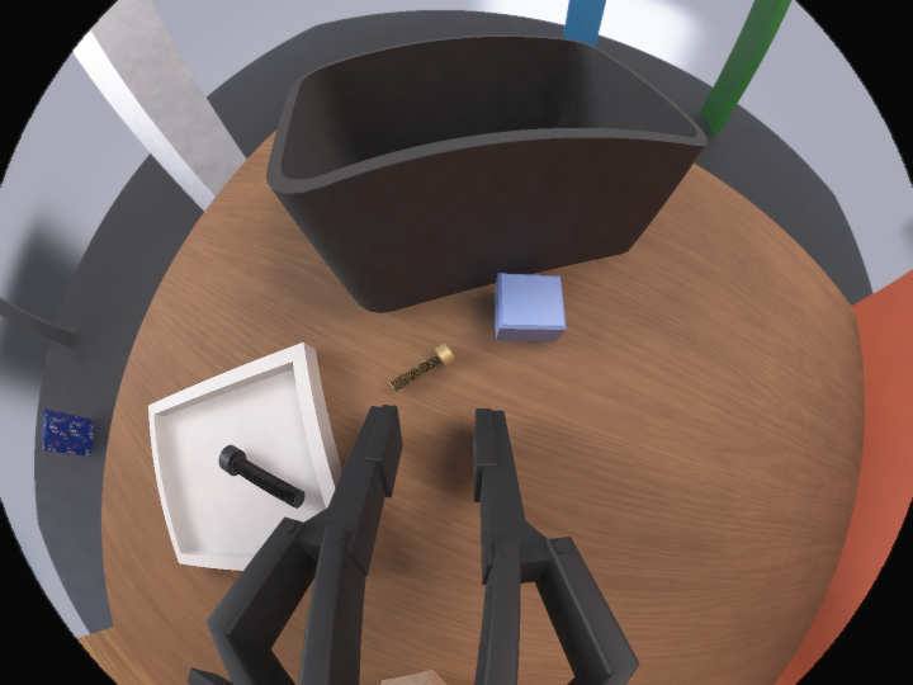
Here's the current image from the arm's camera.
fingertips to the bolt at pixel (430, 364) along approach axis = 2.2 centimeters.
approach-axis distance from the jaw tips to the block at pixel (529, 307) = 2.8 centimeters.
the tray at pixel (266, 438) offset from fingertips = Left 9.2 centimeters, down 1.5 centimeters, back 0.4 centimeters.
